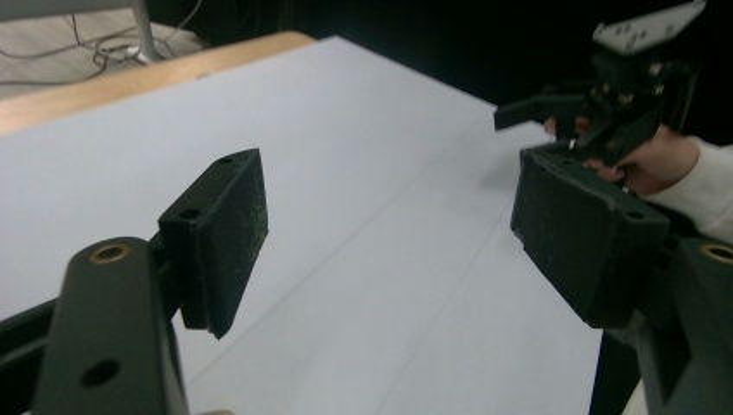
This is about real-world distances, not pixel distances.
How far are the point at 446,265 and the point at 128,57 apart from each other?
2.177 m

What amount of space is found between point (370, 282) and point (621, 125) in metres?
0.247

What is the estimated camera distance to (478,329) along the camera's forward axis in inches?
10.62

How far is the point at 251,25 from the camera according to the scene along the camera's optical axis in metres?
1.750

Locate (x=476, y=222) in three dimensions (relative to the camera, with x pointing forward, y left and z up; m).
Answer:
(0.360, -0.106, -0.014)

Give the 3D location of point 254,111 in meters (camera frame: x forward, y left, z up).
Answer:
(0.434, 0.129, 0.112)

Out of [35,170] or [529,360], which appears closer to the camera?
[529,360]

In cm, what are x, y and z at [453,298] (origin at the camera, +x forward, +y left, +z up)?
(28.7, -6.7, -6.9)

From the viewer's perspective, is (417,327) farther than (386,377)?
Yes

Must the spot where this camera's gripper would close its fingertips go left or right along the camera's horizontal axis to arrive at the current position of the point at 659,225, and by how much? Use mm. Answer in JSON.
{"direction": "right", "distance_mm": 52}

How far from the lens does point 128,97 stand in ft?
1.468

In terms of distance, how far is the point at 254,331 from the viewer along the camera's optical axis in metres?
0.237

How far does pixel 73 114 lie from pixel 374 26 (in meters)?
1.246

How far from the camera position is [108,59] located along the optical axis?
72.52 inches

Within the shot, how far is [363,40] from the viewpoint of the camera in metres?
1.487

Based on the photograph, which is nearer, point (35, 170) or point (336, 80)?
point (35, 170)

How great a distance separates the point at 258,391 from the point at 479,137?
1.311ft

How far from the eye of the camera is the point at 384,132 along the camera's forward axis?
454mm

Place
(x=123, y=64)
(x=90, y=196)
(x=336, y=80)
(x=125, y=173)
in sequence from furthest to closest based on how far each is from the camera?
(x=123, y=64) > (x=336, y=80) > (x=125, y=173) > (x=90, y=196)

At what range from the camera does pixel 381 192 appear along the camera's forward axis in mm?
366

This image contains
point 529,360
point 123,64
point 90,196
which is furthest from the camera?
point 123,64

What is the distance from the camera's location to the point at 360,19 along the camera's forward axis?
57.63 inches

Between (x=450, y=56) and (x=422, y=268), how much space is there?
1.029m

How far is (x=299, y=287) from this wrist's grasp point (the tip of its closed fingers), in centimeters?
18.0

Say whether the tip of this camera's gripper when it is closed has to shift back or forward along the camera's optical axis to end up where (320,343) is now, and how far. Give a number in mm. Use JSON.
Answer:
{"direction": "forward", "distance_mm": 132}

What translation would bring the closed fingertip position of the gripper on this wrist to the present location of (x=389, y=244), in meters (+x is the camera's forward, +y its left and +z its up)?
(0.208, -0.015, -0.036)

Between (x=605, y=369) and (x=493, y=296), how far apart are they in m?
0.089
